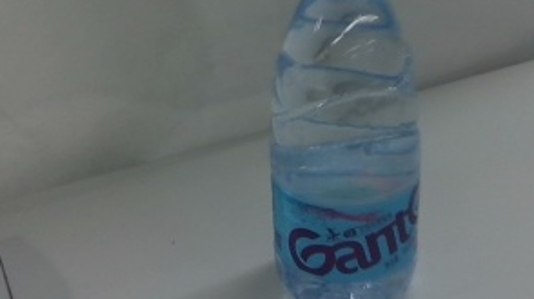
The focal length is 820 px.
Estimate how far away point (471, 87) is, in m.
0.531
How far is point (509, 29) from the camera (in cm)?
59.5
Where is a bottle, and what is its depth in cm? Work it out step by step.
Pixel: (346, 149)
Endpoints: (273, 122), (415, 122)
Size in pixels = 415 - 273 = 142 px
Actual size ≈ 5.8 cm
Depth = focal length · actual size / size in pixels = 820 · 5.8 / 142 = 33.5 cm
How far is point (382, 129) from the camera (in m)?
0.328
